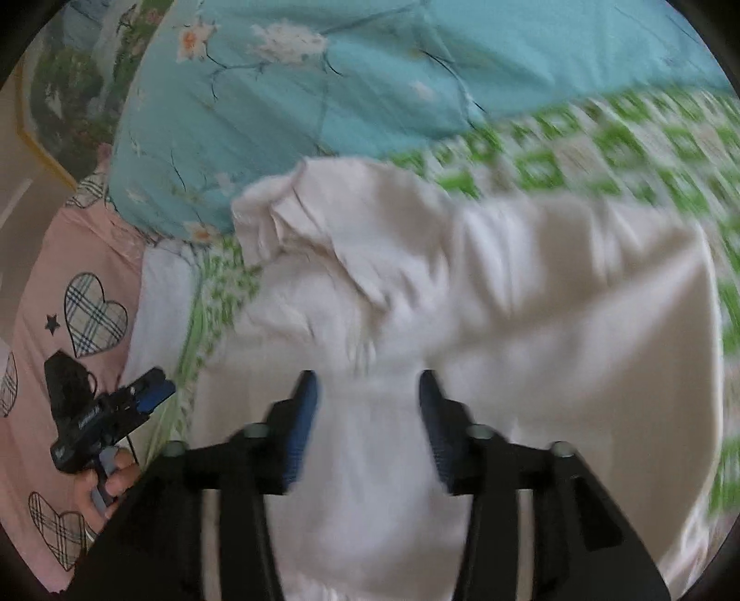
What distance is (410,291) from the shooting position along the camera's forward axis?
211mm

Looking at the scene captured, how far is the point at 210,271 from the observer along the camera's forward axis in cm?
49.0

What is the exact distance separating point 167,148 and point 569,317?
0.52 m

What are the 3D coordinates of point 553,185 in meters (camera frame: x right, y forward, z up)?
(0.143, 0.170, 0.092)

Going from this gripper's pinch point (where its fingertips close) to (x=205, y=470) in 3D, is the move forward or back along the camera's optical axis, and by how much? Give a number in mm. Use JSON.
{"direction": "back", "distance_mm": 68}

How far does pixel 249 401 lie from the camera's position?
286 mm

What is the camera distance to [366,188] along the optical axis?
0.27 meters

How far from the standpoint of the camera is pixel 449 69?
18.8 cm

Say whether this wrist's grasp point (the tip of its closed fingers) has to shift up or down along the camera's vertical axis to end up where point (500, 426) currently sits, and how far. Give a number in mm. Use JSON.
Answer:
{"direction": "down", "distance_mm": 36}

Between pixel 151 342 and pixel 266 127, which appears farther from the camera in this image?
pixel 151 342

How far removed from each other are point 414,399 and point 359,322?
3.39 inches

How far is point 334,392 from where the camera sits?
0.23m

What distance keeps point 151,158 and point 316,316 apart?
1.349 feet

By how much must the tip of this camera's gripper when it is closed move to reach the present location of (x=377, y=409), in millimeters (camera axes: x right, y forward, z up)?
(6, 71, -41)

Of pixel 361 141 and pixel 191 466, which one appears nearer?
pixel 191 466

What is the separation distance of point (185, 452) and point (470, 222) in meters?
0.20

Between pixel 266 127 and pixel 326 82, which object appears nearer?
pixel 326 82

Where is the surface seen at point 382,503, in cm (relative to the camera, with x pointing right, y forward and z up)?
(1.1, 15.9, -13.5)

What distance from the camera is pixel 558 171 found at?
0.17 meters

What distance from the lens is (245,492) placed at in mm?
54

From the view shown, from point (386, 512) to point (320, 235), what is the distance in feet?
0.82

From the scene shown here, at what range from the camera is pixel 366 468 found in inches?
7.07

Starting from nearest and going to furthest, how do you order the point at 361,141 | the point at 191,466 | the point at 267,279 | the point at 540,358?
the point at 191,466, the point at 540,358, the point at 361,141, the point at 267,279

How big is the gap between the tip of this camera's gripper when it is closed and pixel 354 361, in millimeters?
105

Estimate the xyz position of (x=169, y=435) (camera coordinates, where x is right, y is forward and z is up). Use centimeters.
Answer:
(-35.8, 38.3, -23.7)

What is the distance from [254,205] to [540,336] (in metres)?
0.34

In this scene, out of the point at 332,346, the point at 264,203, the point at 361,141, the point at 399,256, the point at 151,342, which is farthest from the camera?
the point at 151,342
